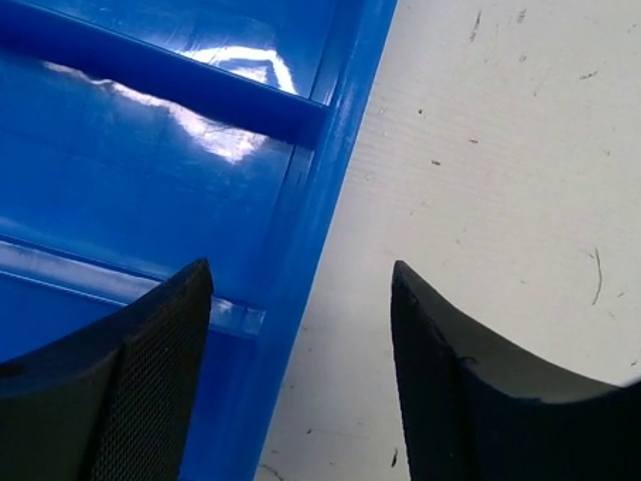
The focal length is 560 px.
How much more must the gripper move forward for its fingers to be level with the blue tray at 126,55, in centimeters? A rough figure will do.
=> 10 centimeters
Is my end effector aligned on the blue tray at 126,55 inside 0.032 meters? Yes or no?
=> No
